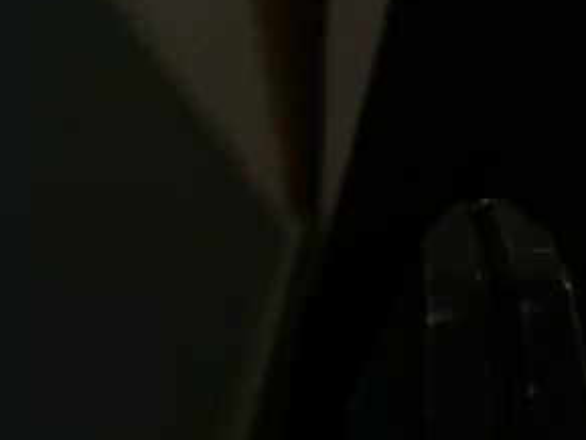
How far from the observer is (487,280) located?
0.278 feet

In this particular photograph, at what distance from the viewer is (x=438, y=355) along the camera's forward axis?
0.256 feet

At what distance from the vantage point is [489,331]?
0.262 feet

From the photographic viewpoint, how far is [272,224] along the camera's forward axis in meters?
0.601

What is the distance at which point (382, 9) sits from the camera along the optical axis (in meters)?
0.801

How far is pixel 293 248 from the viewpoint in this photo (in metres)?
0.652

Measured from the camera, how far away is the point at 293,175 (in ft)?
2.088
